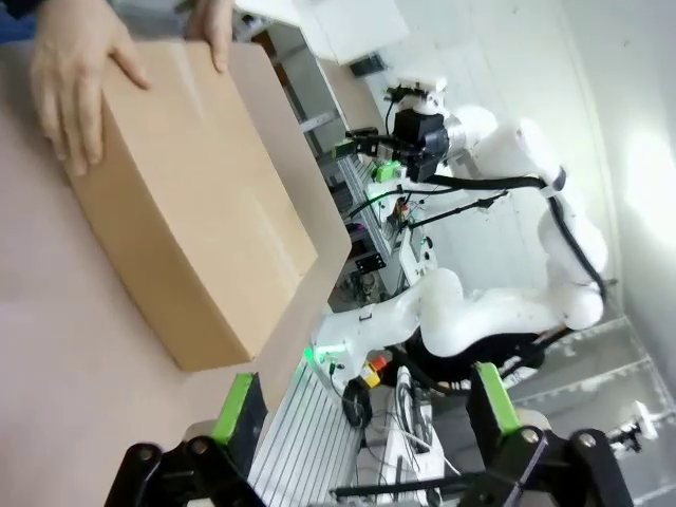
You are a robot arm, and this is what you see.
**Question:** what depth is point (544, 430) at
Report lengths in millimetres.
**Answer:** 89mm

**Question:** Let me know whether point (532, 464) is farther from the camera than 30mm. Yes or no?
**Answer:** yes

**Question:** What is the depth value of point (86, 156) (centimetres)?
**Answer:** 30.6cm

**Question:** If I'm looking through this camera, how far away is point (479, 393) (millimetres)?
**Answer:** 122mm

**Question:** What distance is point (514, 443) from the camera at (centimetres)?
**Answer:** 8.6cm

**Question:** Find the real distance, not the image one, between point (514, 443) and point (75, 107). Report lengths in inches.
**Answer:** 14.7in

